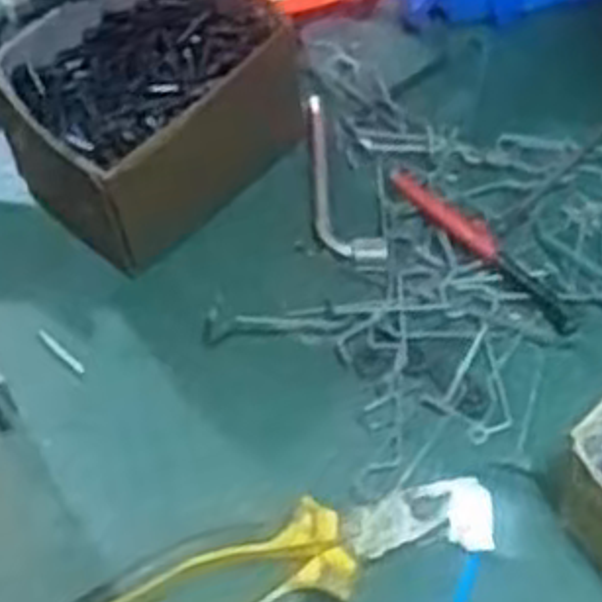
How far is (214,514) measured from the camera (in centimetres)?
67.6

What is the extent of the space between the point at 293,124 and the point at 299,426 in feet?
0.567

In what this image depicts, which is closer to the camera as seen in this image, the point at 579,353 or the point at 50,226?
the point at 579,353

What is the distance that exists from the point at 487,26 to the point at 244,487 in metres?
0.309

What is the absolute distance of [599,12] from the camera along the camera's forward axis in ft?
2.609

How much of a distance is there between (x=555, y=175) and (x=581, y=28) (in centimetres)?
10.0

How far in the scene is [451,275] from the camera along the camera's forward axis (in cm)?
72.3

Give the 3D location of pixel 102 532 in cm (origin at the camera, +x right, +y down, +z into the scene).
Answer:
(-9.7, 11.4, 68.6)

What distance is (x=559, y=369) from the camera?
0.695 meters

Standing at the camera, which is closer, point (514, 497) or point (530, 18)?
point (514, 497)

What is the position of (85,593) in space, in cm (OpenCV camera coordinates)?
(-10.2, 13.9, 66.6)

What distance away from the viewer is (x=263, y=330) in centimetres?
72.5

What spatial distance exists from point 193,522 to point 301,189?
0.636 ft

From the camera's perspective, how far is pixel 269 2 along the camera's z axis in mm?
721

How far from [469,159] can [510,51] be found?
0.085 m

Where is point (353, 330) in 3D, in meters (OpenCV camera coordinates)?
(0.028, 0.015, 0.717)

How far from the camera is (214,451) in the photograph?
27.62 inches

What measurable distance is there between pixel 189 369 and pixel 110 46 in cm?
17.8

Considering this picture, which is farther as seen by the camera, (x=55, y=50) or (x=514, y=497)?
(x=55, y=50)

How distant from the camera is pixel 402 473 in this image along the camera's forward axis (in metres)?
0.676

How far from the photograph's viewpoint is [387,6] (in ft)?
2.686
